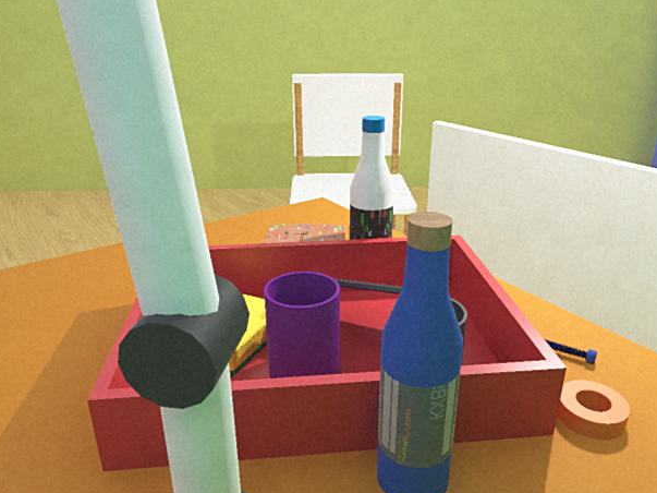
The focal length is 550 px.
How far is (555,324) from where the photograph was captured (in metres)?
0.677

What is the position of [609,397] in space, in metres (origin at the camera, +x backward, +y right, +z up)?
(-0.522, 0.269, -0.144)

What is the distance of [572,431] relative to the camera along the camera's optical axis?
50.8cm

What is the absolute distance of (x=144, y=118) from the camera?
254mm

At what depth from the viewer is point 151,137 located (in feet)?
0.849

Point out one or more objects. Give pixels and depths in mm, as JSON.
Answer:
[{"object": "bolt", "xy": [574, 351], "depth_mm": 606}, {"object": "mug", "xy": [303, 327], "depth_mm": 529}, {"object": "bottle", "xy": [420, 371], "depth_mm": 384}]

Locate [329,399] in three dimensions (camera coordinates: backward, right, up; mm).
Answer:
(-465, 1, -129)

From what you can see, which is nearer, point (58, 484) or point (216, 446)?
point (216, 446)

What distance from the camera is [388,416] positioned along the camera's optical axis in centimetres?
41.6

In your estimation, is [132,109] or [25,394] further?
[25,394]

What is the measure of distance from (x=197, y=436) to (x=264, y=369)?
0.894 feet

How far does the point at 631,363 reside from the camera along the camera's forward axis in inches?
23.69

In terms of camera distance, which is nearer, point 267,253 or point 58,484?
point 58,484

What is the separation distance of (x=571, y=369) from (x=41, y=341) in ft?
1.982

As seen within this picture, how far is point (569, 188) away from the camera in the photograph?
1011mm

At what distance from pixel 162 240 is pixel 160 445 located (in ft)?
0.863

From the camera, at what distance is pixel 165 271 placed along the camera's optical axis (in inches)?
11.10

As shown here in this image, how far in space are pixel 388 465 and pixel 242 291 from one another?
1.194 feet
